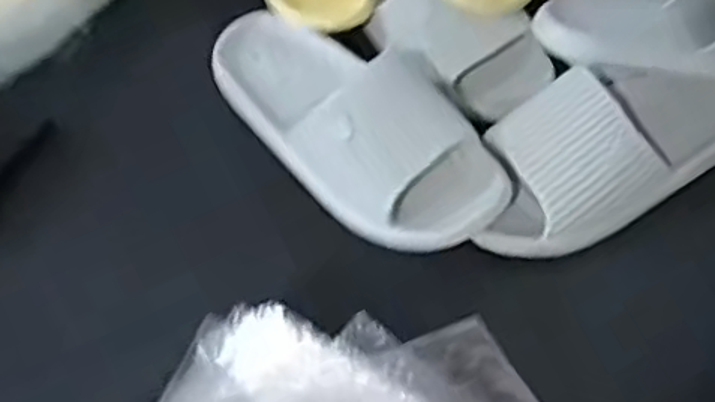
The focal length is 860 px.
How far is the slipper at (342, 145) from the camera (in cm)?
66.7
